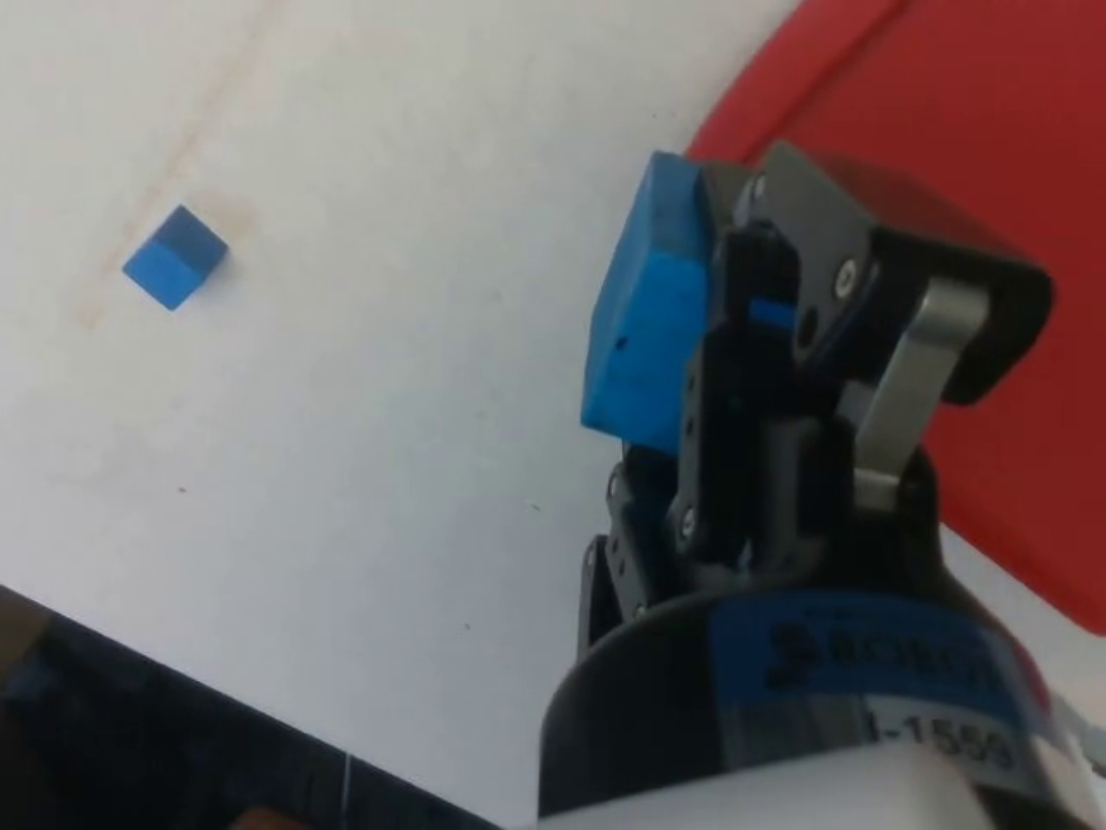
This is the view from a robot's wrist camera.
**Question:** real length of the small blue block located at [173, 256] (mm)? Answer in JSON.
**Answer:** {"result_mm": 40}

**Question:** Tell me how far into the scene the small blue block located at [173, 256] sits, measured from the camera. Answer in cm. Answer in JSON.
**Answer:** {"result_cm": 46.4}

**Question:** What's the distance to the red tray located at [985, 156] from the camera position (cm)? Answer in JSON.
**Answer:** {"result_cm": 41.8}

